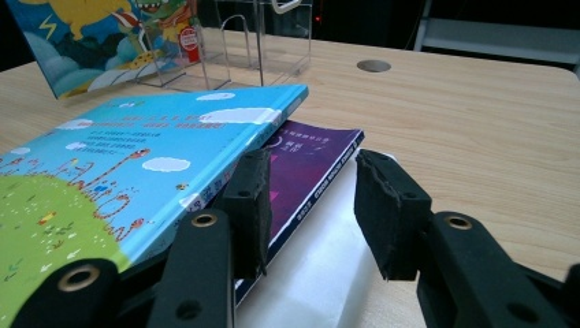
Q: does the point at 55,142 sit further than 50 cm away from the lens
A: nope
Q: Camera-wise, the point at 542,252 or the point at 449,78, which is closer?
A: the point at 542,252
Q: How far is the point at 328,96 from me, looking through this camera?
A: 36.9 cm
Q: farther from camera: the point at 460,45 or the point at 95,122?
A: the point at 460,45
